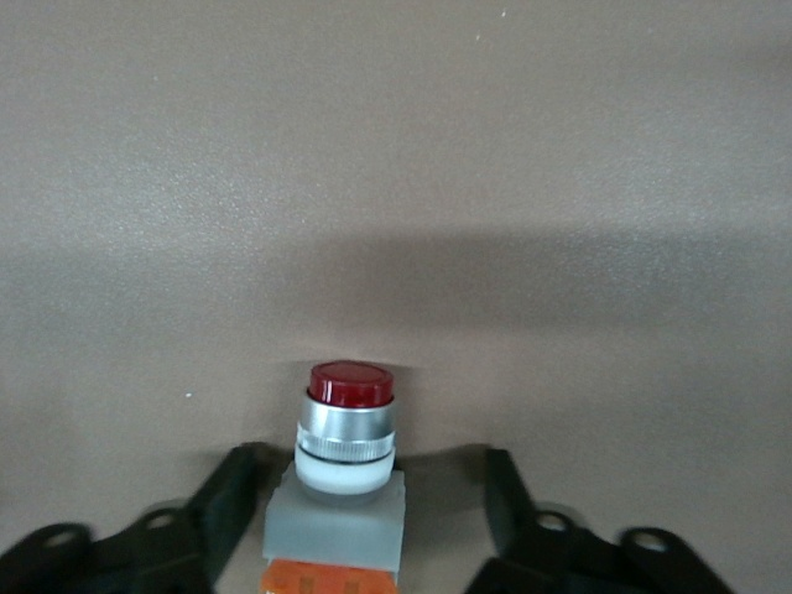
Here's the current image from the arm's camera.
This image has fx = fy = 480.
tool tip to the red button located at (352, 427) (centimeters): 5
